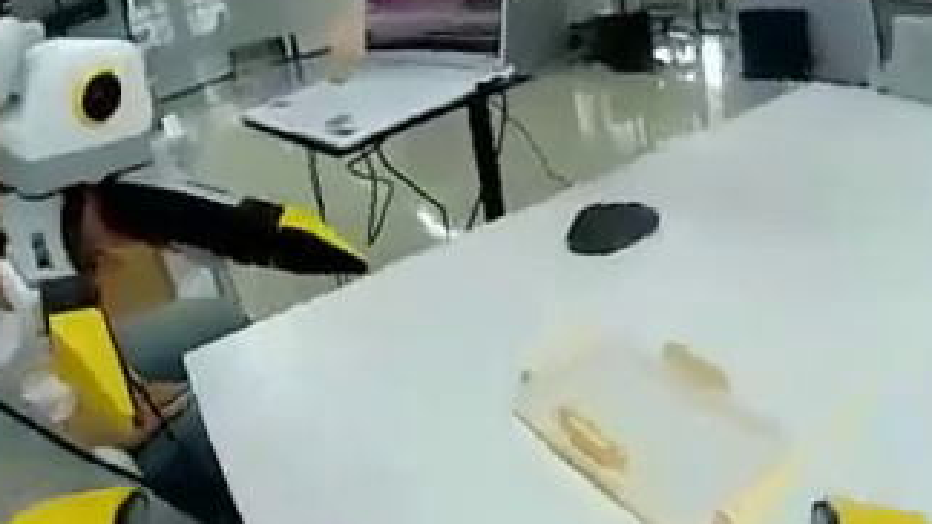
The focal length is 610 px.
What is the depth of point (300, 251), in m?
0.274
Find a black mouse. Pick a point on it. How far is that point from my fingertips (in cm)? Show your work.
Where the fingertips would meet: at (517, 453), depth ≈ 12.8 cm
Black mouse: at (608, 228), depth ≈ 60.0 cm
Forward = object depth − fingertip depth = 60.0 − 12.8 = 47.2 cm
Right of the fingertips ≈ 13.1 cm
Down from the fingertips ≈ -3.2 cm
Distance = √(forward² + right² + down²) = √(47.2² + 13.1² + (-3.2)²) = 49.1 cm
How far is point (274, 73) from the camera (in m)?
4.700
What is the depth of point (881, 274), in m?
0.451
